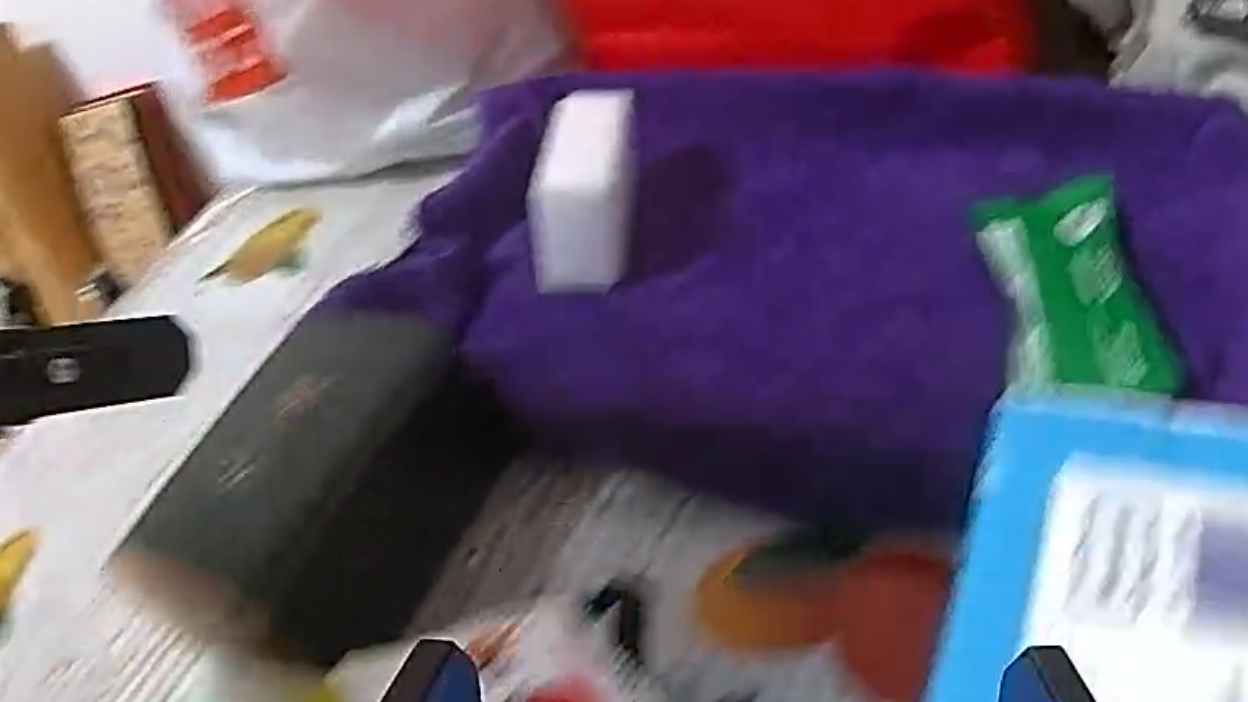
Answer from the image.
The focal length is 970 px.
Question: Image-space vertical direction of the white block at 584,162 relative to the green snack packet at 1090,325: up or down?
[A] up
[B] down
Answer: A

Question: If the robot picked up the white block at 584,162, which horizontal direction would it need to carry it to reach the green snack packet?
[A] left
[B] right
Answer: B

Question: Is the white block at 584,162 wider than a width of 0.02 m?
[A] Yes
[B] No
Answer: A

